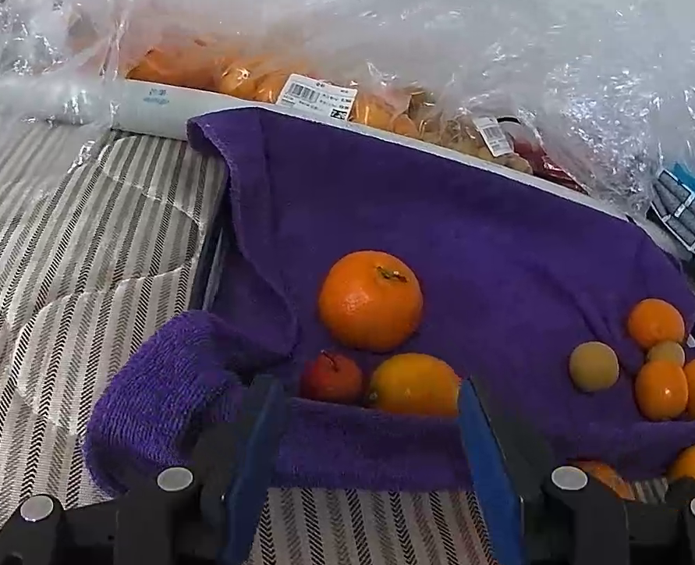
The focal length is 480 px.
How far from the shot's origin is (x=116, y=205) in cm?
23.0

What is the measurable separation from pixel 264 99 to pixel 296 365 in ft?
0.789

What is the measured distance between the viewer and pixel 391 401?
15.9 centimetres

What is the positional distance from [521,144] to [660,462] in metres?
0.311

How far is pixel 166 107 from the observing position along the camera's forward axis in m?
0.272

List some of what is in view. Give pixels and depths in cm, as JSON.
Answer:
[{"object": "small red fruit", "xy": [331, 377], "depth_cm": 16.4}]

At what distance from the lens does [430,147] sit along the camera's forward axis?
322mm

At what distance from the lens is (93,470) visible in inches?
4.67

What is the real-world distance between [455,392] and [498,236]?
0.169m

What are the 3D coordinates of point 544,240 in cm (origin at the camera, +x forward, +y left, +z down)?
(32.1, -14.0, -2.9)

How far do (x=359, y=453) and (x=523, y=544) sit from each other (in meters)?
0.082

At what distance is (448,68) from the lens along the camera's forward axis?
0.392 metres

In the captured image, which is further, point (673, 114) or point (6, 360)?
point (673, 114)

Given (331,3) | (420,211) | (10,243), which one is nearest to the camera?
(10,243)

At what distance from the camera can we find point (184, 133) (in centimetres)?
28.7

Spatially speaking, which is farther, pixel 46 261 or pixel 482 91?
pixel 482 91

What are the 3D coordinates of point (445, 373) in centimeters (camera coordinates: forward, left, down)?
(16.9, -3.5, 3.3)

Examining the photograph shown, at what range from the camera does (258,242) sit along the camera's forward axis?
0.221 m
